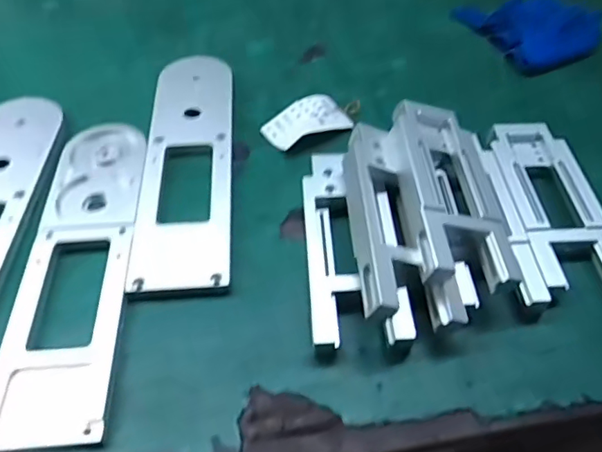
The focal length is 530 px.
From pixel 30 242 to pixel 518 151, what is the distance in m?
0.439

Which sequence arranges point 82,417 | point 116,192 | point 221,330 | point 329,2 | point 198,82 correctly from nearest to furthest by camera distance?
point 82,417
point 221,330
point 116,192
point 198,82
point 329,2

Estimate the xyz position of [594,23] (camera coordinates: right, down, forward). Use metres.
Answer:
(0.320, -0.221, 0.570)

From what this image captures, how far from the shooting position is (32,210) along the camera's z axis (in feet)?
1.495

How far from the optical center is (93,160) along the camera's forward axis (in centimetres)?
49.5

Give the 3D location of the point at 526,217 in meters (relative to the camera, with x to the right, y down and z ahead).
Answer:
(0.188, -0.007, 0.436)

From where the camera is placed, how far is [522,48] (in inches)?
23.03

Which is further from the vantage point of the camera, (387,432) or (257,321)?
(257,321)

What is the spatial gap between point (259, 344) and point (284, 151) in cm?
20.0

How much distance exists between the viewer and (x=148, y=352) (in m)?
0.385

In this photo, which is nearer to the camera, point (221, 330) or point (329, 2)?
point (221, 330)

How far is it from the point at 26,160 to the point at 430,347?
39.4cm

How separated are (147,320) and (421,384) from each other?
20.7cm

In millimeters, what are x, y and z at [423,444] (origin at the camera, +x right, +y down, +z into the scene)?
(83, 147, 355)

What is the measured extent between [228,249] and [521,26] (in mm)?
428

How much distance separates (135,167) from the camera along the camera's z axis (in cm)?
49.0

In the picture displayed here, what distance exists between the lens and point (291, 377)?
376 mm

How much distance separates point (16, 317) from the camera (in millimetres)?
392

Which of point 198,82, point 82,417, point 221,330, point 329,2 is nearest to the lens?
point 82,417

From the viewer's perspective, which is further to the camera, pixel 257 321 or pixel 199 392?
pixel 257 321

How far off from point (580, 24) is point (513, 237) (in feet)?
0.999

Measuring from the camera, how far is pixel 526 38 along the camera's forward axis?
1.936 ft

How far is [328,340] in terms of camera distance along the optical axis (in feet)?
1.227
